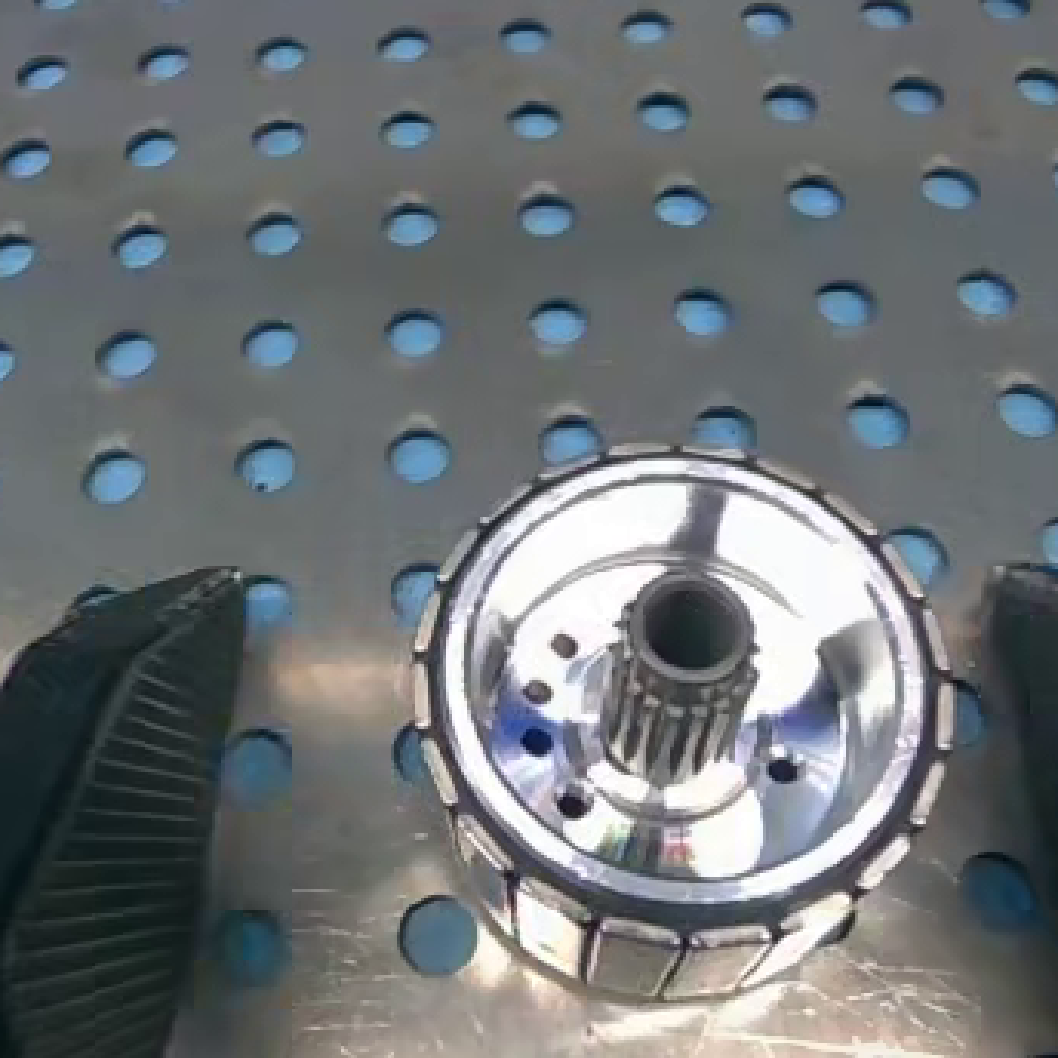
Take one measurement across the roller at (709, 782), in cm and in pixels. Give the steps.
Real size: about 4.2 cm
Edges: (604, 456), (773, 977)
Apparent size = sqrt((773 - 604)^2 + (977 - 456)^2) = 548 px
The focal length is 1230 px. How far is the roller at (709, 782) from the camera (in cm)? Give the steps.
Depth = focal length * real size / apparent size = 1230 * 4.2 / 548 = 9.4 cm
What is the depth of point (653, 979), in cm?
9.2
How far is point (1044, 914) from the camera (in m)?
0.101
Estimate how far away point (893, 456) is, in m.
0.127
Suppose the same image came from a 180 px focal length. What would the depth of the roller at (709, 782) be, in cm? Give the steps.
Depth = focal length * real size / apparent size = 180 * 4.2 / 548 = 1.4 cm
